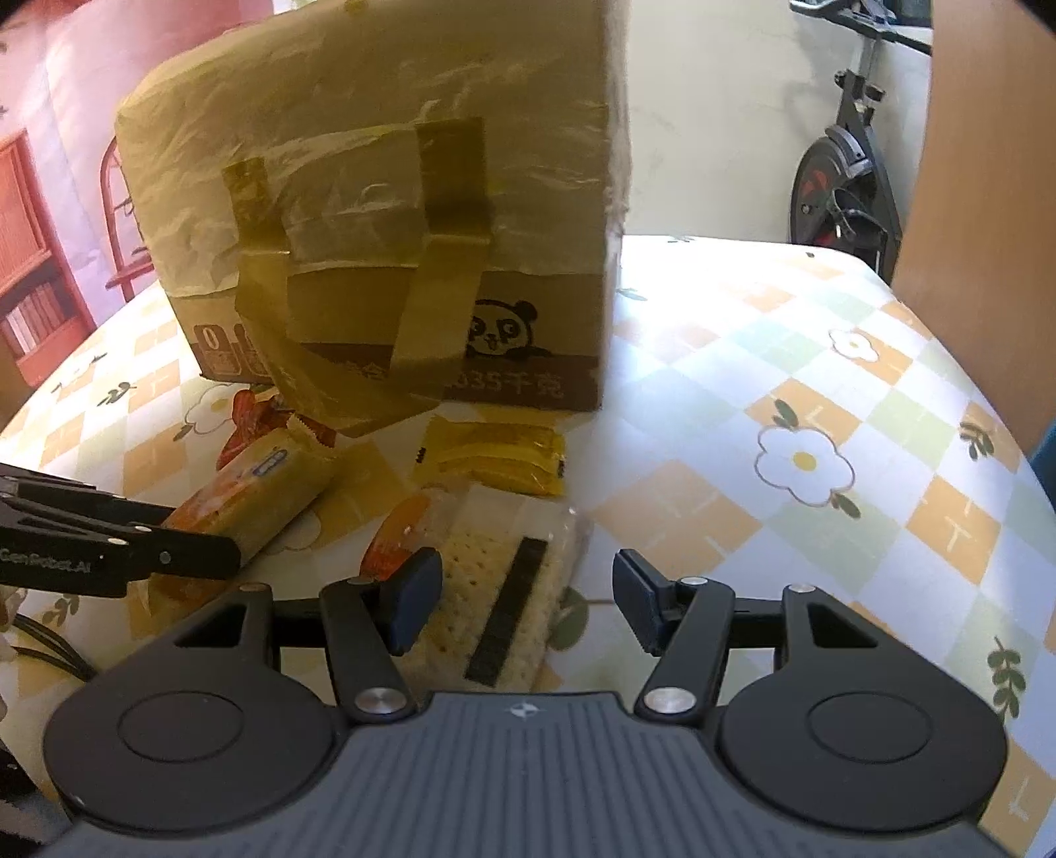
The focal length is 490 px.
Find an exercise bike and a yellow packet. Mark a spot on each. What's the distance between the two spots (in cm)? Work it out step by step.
Exercise bike: pixel (841, 206), depth ~ 73.6 cm
Yellow packet: pixel (507, 457), depth ~ 22.0 cm
Offset across the image ~ 77.7 cm
Depth offset = 73.6 - 22.0 = 51.6 cm
Total distance = sqrt(offset across the image**2 + depth offset**2) = sqrt(77.7**2 + 51.6**2) = 93.3 cm
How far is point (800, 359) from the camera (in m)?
0.287
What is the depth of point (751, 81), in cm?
113.4
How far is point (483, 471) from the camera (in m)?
0.217
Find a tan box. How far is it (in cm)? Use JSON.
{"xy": [328, 94], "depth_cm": 16.1}
